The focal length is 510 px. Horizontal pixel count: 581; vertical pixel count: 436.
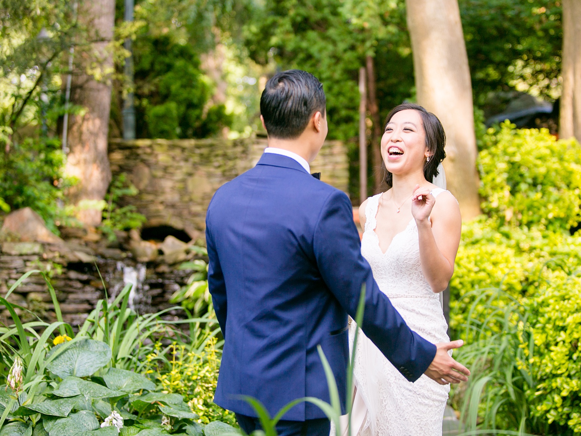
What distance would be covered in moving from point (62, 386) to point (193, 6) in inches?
415

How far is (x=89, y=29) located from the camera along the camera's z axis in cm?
775

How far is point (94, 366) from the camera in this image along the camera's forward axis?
2322 mm

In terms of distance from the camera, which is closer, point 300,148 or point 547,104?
point 300,148

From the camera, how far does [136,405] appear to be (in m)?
2.31

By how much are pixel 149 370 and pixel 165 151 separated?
8.82 meters

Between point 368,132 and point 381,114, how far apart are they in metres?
0.51

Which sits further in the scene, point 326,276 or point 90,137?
point 90,137

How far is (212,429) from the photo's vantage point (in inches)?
84.9

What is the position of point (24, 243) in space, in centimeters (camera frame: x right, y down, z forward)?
(-363, 35, 687)

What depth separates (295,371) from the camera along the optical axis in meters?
1.54

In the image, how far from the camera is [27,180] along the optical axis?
839 centimetres

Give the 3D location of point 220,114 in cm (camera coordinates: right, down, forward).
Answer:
(-186, -273, 1342)

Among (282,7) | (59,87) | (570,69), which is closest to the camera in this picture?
(570,69)

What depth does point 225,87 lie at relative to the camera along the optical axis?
70.8 feet

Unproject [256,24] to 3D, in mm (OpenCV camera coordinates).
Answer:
(-737, -4195, 11046)

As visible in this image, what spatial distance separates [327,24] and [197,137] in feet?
14.6

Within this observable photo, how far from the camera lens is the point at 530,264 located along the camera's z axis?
4.82 metres

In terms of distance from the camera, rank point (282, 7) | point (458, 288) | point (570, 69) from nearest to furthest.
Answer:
point (458, 288)
point (570, 69)
point (282, 7)

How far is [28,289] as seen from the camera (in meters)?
6.23

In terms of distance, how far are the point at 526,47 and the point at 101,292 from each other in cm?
909

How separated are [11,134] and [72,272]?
231 centimetres

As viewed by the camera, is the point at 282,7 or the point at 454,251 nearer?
the point at 454,251
